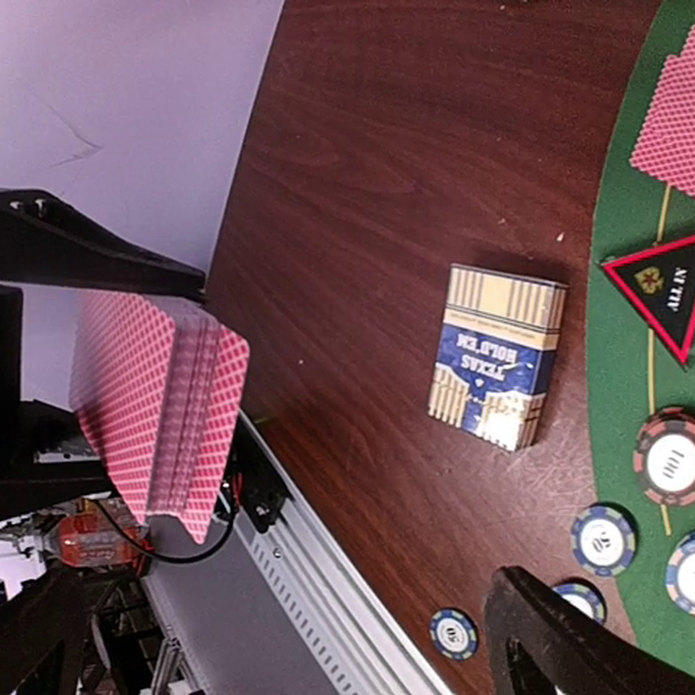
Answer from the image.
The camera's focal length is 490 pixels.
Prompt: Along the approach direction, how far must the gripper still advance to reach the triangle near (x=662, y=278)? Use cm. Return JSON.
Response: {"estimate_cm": 10.6}

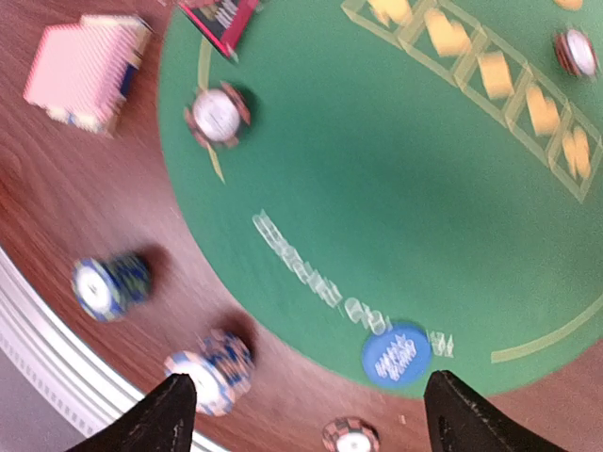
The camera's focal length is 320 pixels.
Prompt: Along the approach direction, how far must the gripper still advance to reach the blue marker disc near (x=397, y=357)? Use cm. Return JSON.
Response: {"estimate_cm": 8.5}

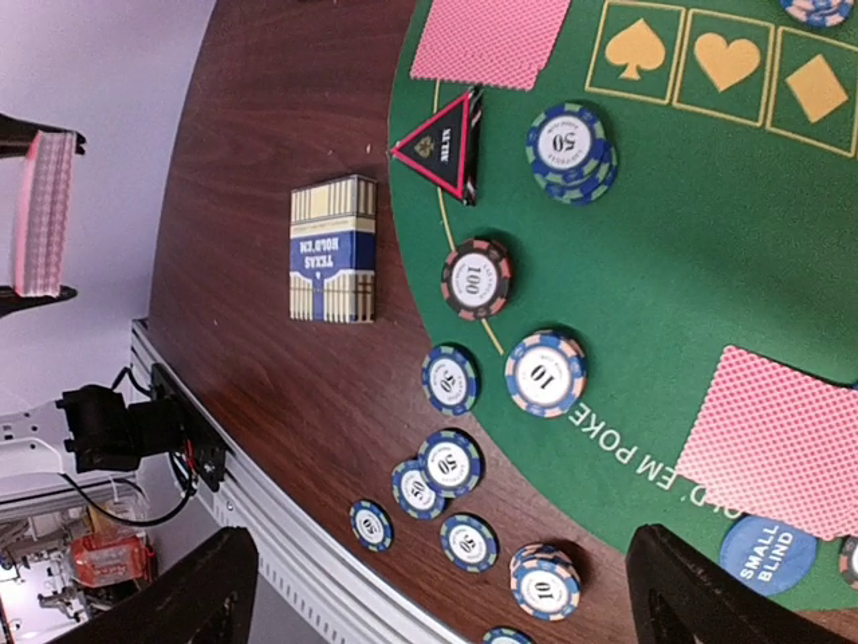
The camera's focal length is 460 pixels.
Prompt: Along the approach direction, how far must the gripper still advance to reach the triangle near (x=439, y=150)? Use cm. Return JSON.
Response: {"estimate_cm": 19.3}

